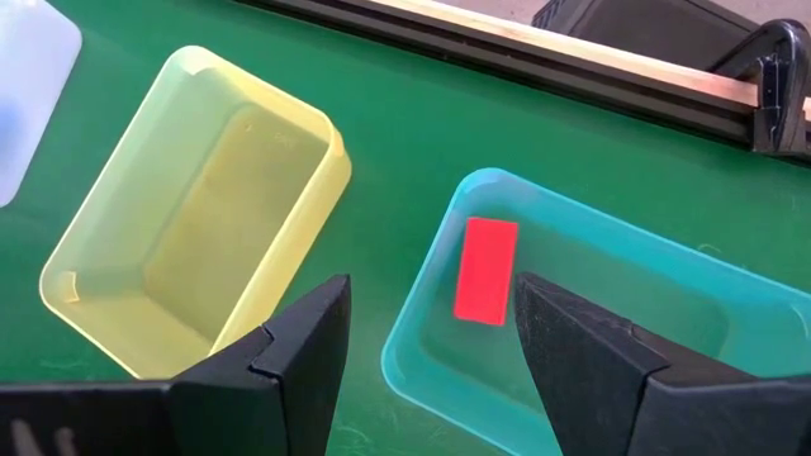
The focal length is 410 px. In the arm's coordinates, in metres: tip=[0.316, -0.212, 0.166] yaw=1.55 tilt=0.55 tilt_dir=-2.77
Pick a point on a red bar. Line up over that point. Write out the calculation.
Red bar: at (485, 269)
Spot straight below the gripper: (476, 284)
Error right in the picture ≈ 0.007 m
Error up in the picture ≈ 0.009 m
Picture right, in the arm's axes = (cos(yaw), sin(yaw)) = (cos(1.55), sin(1.55)) = (0.021, 1.000)
Picture up, in the arm's axes = (-sin(yaw), cos(yaw)) = (-1.000, 0.021)
Move = error right · picture right + error up · picture up = 0.007 · (0.021, 1.000) + 0.009 · (-1.000, 0.021) = (-0.009, 0.007) m
Goal = tip + move = (0.316, -0.212) + (-0.009, 0.007) = (0.307, -0.205) m
Distance to move = √((-0.009)² + 0.007²) = 0.011 m
Lined up before the move (within 0.02 m)? 0.011 < 0.02, so yes
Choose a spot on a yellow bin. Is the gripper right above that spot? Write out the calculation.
Yellow bin: at (190, 241)
Spot straight below the gripper: (476, 284)
Error right in the picture ≈ -0.226 m
Error up in the picture ≈ 0.033 m
Picture right, in the arm's axes = (cos(yaw), sin(yaw)) = (cos(1.55), sin(1.55)) = (0.021, 1.000)
Picture up, in the arm's axes = (-sin(yaw), cos(yaw)) = (-1.000, 0.021)
Move = error right · picture right + error up · picture up = -0.226 · (0.021, 1.000) + 0.033 · (-1.000, 0.021) = (-0.038, -0.225) m
Goal = tip + move = (0.316, -0.212) + (-0.038, -0.225) = (0.278, -0.437) m
Distance to move = √((-0.038)² + (-0.225)²) = 0.228 m
Lined up (within 0.02 m)? 0.228 ≥ 0.02, so no
